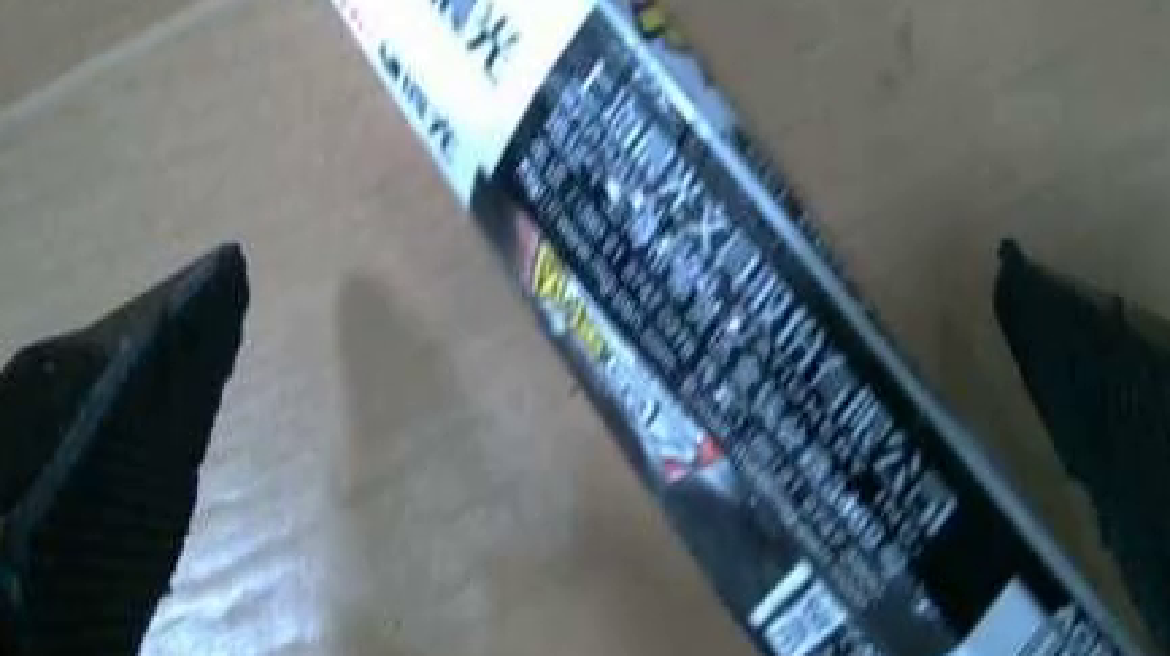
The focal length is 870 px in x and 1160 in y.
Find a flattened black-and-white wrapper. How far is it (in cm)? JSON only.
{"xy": [695, 338], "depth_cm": 10.6}
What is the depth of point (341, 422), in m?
0.14
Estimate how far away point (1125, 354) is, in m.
0.09
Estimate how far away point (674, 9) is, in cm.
15.4
